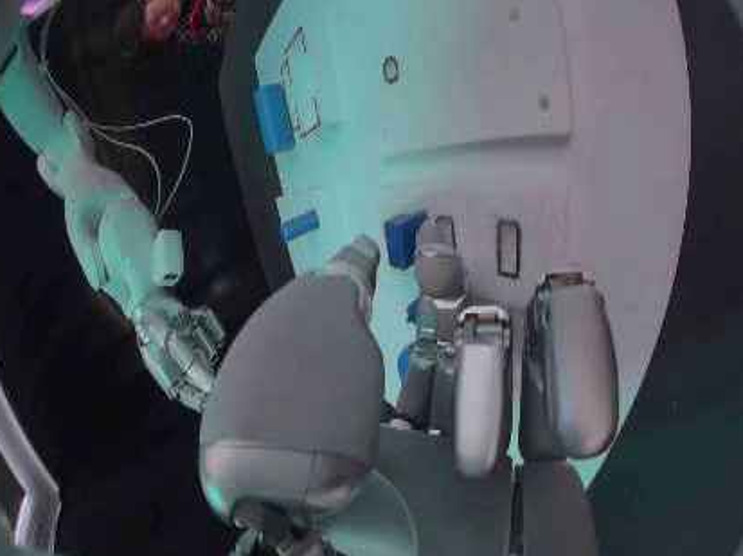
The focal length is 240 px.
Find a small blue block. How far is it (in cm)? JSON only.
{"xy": [270, 101], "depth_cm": 21.1}
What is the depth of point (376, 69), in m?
0.126
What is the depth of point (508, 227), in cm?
10.6
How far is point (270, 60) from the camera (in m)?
0.224
